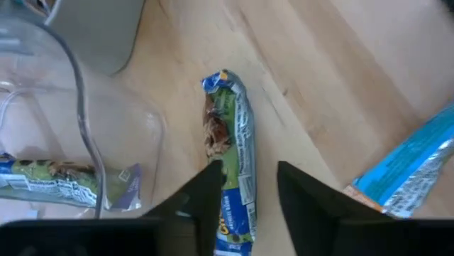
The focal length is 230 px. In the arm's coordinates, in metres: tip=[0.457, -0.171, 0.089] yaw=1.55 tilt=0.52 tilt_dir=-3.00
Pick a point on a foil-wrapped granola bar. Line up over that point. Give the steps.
Foil-wrapped granola bar: at (234, 167)
Spot straight below the gripper: (250, 169)
Error right in the picture ≈ -0.010 m
Error up in the picture ≈ 0.002 m
Picture right, in the arm's axes = (cos(yaw), sin(yaw)) = (cos(1.55), sin(1.55)) = (0.021, 1.000)
Picture up, in the arm's axes = (-sin(yaw), cos(yaw)) = (-1.000, 0.021)
Move = error right * picture right + error up * picture up = -0.010 * (0.021, 1.000) + 0.002 * (-1.000, 0.021) = (-0.002, -0.010) m
New position = tip + move = (0.457, -0.171) + (-0.002, -0.010) = (0.455, -0.181) m
Length of the move = sqrt((-0.002)^2 + (-0.010)^2) = 0.010 m
Already lined up (within 0.02 m)? 0.010 < 0.02, so yes
